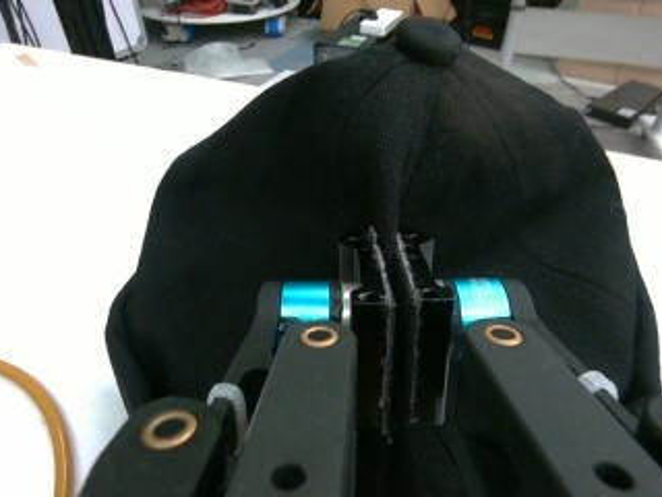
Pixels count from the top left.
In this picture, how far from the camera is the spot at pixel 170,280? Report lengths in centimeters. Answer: From the look of it, the spot at pixel 170,280 is 15.2 centimetres from the camera.
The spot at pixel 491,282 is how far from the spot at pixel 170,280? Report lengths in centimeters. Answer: A straight line from the spot at pixel 170,280 to the spot at pixel 491,282 would be 10.8 centimetres long.
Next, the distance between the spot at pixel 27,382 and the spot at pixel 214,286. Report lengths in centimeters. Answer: A string stretched from the spot at pixel 27,382 to the spot at pixel 214,286 would measure 8.9 centimetres.
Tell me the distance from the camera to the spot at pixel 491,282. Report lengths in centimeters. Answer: The range from the camera to the spot at pixel 491,282 is 8.6 centimetres.
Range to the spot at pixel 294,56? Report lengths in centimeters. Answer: Relative to the camera, the spot at pixel 294,56 sits at a depth of 241.5 centimetres.
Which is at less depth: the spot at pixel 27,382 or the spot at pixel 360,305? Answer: In the depth comparison of the spot at pixel 27,382 and the spot at pixel 360,305, the closer one is the spot at pixel 360,305.
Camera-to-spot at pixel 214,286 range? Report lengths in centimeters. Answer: The depth at the spot at pixel 214,286 is 14.5 centimetres.
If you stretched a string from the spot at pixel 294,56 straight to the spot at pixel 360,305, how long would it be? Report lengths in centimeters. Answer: Measured in 3D, the distance from the spot at pixel 294,56 to the spot at pixel 360,305 is 256.3 centimetres.
